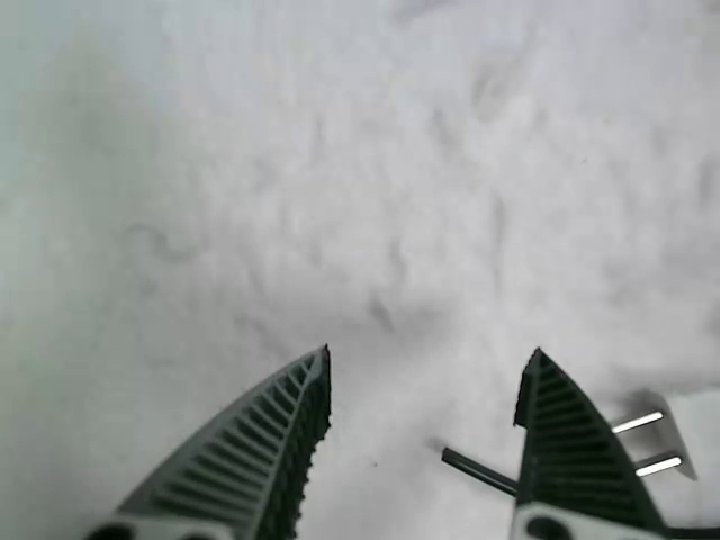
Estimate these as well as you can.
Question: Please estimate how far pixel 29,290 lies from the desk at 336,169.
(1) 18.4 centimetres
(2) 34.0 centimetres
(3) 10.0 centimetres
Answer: 3

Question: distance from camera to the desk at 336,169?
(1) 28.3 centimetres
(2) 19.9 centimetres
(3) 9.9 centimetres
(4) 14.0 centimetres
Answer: 4

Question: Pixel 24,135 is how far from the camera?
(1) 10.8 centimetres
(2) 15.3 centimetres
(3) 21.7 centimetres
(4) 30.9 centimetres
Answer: 2

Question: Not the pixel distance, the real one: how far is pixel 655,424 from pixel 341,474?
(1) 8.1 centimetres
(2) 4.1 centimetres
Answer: 1

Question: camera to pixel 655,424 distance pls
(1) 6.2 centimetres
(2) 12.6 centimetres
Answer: 2

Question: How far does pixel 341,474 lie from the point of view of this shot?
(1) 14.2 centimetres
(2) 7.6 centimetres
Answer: 1

